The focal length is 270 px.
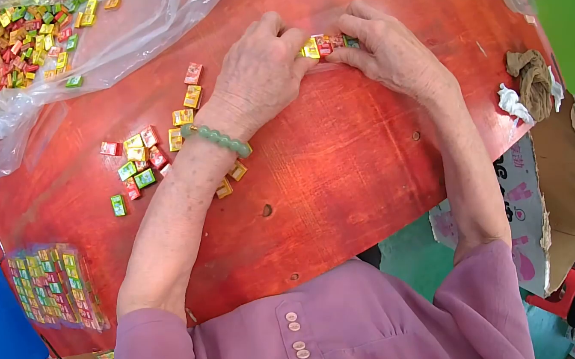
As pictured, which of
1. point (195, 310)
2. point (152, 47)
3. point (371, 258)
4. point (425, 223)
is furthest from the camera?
point (425, 223)

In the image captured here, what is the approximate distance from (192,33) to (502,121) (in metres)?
0.460

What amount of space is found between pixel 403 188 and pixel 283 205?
0.148 meters

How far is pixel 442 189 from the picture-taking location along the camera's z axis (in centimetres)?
30.6

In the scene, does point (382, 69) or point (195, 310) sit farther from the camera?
point (195, 310)

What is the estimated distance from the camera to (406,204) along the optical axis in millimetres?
306

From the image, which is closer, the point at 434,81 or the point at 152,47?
the point at 434,81

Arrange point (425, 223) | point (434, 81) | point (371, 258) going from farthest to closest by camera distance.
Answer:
1. point (425, 223)
2. point (371, 258)
3. point (434, 81)

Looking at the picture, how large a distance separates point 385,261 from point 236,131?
1.045 meters

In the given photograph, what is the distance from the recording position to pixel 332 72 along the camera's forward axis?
289mm

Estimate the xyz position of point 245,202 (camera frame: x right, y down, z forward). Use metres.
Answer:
(-0.047, 0.026, 0.297)

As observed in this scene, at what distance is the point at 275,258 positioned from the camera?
0.991ft

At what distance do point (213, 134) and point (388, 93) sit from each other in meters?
0.215

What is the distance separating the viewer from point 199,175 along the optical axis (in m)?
0.209

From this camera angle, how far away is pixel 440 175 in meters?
0.302

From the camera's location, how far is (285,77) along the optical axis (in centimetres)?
22.2

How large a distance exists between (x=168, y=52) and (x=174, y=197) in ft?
0.635

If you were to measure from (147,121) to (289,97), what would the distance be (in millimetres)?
176

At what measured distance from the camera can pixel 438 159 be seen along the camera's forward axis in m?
0.302

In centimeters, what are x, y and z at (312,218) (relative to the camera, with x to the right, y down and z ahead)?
(2.9, 4.4, 30.1)

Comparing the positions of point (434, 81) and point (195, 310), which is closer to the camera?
point (434, 81)

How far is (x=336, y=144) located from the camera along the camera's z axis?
29.6cm

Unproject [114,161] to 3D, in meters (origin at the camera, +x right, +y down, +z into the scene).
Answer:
(-0.220, -0.023, 0.285)
